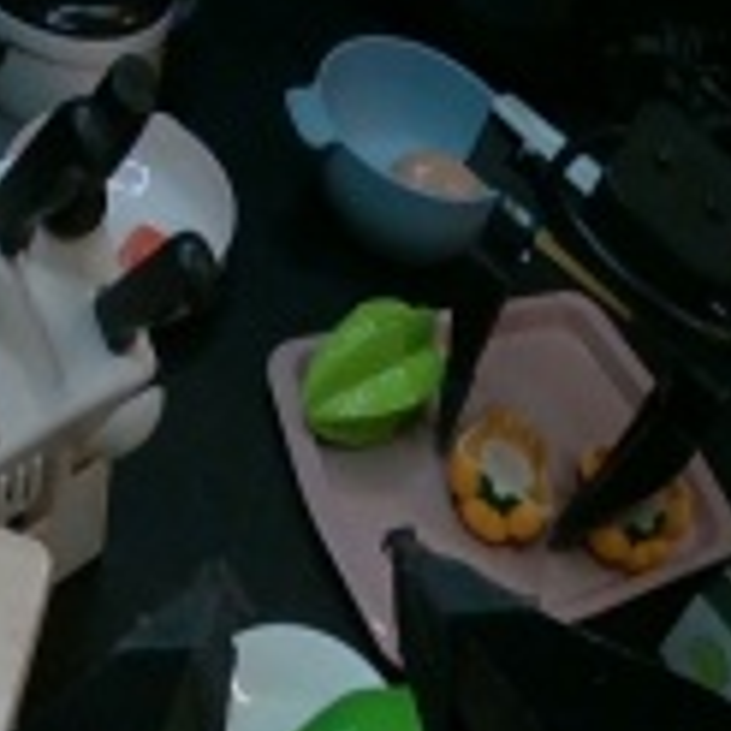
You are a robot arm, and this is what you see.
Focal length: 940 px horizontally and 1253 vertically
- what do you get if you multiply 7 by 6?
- 7 times 6 is 42.
- Estimate the true distance between the point at 722,537 and the white knife block located at 2,282.
- It comes to 34 cm.
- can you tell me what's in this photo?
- a dim view of a dark surface with a pink tray holding a green fruit or vegetable and two orange pumpkin-like pieces, plus a blue bowl-shaped container, some white dishes and a white holder with black handles.
- In terms of distance to the camera, which is greater: the blue bowl located at 413,121 or the squash located at 502,508?
- The farther one is the blue bowl.
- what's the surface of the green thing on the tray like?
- shiny with deep ridges
- For the white knife block located at 2,282 and the point at 222,32, whose distance to the camera is larger?
- the point at 222,32
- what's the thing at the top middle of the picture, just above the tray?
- it's a blue bowl-shaped pan or strainer with a small tab on its side and something brownish inside.
